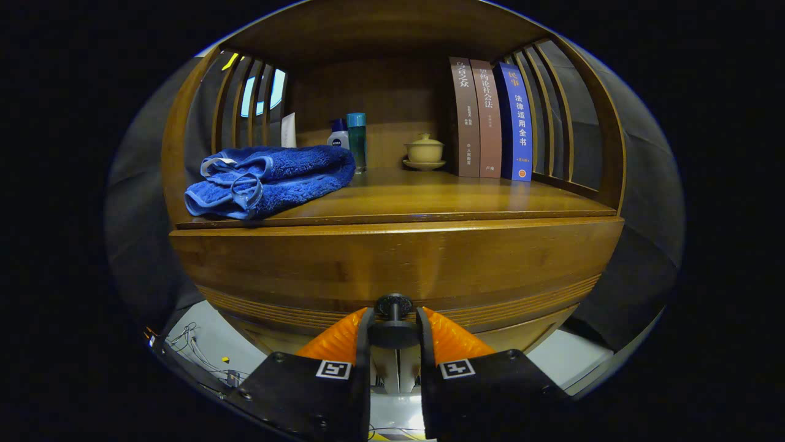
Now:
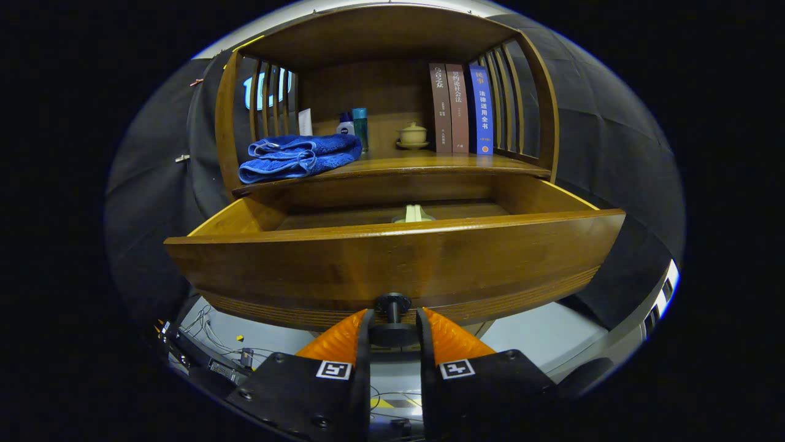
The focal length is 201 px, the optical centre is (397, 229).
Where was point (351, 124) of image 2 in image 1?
[345, 134]
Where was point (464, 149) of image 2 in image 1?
[495, 173]
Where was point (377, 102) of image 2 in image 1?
[381, 108]
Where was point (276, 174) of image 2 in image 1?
[216, 208]
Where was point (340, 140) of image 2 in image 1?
[318, 155]
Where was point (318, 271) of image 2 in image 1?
moved
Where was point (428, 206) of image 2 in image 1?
hidden
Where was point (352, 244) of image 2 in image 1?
moved
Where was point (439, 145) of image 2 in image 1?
[463, 166]
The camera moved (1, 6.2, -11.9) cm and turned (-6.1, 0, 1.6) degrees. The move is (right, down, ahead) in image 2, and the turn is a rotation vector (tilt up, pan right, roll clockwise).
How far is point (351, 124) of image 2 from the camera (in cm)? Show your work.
In image 1: (345, 134)
Lens distortion: too large to triangulate
Estimated depth ≈ 44.3 cm
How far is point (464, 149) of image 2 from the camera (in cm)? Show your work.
In image 1: (495, 173)
Lens distortion: too large to triangulate
Estimated depth ≈ 39.5 cm
